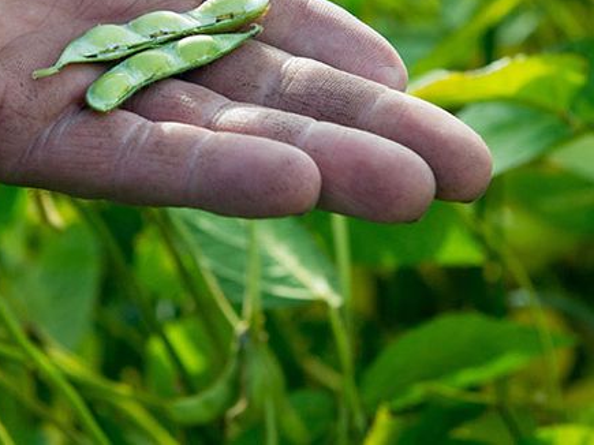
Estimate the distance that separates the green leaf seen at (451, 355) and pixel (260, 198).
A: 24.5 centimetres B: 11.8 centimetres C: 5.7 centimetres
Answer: B
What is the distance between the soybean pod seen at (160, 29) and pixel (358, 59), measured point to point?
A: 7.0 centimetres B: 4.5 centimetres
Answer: B
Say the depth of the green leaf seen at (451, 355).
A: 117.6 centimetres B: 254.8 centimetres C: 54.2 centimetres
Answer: C
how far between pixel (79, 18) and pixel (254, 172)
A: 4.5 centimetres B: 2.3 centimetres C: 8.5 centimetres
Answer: C
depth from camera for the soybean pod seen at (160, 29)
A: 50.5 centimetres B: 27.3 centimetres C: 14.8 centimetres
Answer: A
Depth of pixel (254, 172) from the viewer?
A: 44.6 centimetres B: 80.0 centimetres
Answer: A
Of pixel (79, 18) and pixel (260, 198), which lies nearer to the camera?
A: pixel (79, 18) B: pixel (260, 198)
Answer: B
